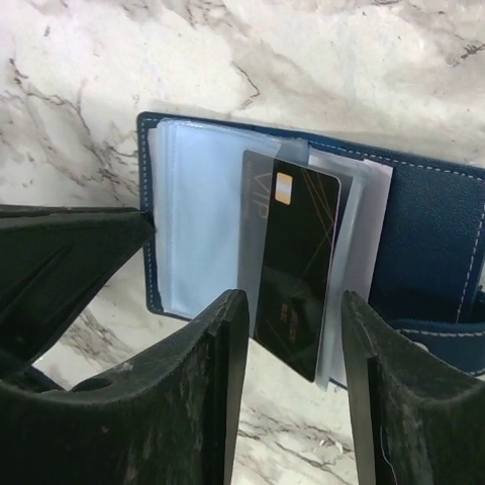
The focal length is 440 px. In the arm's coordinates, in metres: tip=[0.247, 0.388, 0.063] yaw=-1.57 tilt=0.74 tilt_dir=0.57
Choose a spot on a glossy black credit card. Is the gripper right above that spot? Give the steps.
Glossy black credit card: pixel (304, 189)
Going straight down, the gripper lands at: (316, 283)
Offset right in the picture ≈ -0.006 m
Offset up in the picture ≈ 0.034 m
Picture right, in the arm's axes = (cos(yaw), sin(yaw)) = (cos(-1.57), sin(-1.57)) = (0.001, -1.000)
Picture up, in the arm's axes = (-sin(yaw), cos(yaw)) = (1.000, 0.001)
Move = offset right * picture right + offset up * picture up = -0.006 * (0.001, -1.000) + 0.034 * (1.000, 0.001) = (0.034, 0.006) m
New position = tip + move = (0.247, 0.388) + (0.034, 0.006) = (0.281, 0.394) m
Length of the move = sqrt(0.034^2 + 0.006^2) = 0.035 m
Lined up (within 0.02 m)? 0.035 >= 0.02, so no
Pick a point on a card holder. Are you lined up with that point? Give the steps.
Card holder: pixel (429, 300)
Going straight down, the gripper lands at: (316, 283)
Offset right in the picture ≈ 0.040 m
Offset up in the picture ≈ -0.004 m
Picture right, in the arm's axes = (cos(yaw), sin(yaw)) = (cos(-1.57), sin(-1.57)) = (0.001, -1.000)
Picture up, in the arm's axes = (-sin(yaw), cos(yaw)) = (1.000, 0.001)
Move = offset right * picture right + offset up * picture up = 0.040 * (0.001, -1.000) + (-0.004) * (1.000, 0.001) = (-0.004, -0.040) m
New position = tip + move = (0.247, 0.388) + (-0.004, -0.040) = (0.243, 0.348) m
Length of the move = sqrt((-0.004)^2 + (-0.040)^2) = 0.040 m
Lined up (within 0.02 m)? 0.040 >= 0.02, so no
